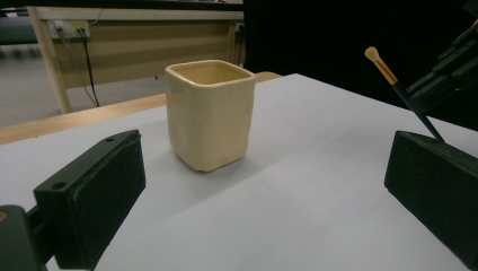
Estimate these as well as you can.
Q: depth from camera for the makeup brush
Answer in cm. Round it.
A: Roughly 26 cm.
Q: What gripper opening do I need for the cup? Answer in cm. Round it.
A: Roughly 10 cm.
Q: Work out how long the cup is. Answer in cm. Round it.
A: Roughly 14 cm.
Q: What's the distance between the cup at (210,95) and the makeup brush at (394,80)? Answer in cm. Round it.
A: Roughly 19 cm.
